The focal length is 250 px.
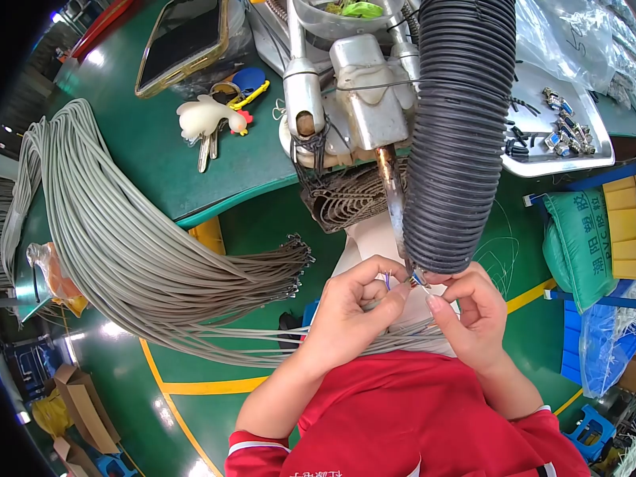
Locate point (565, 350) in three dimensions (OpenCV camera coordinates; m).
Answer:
(1.329, 0.623, 0.694)

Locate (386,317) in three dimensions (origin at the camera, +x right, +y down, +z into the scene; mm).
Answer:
(51, 60, 174)

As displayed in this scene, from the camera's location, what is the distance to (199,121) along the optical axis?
6.30 inches

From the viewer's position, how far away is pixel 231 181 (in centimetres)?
18.0

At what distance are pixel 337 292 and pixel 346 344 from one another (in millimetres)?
43

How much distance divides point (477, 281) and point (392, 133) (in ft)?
0.440

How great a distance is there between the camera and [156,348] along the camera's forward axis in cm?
95.9

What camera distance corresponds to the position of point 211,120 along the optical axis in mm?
164

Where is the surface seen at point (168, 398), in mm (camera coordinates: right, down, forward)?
(-838, 819, 904)

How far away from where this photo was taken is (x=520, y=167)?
0.466 feet

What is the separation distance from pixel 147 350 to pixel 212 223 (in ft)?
2.669

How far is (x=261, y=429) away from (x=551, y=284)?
126.7cm

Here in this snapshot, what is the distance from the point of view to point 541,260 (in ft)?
2.568

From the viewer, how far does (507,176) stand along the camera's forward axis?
2.785ft

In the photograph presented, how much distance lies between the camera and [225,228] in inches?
41.55

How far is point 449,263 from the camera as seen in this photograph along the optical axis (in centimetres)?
12.5
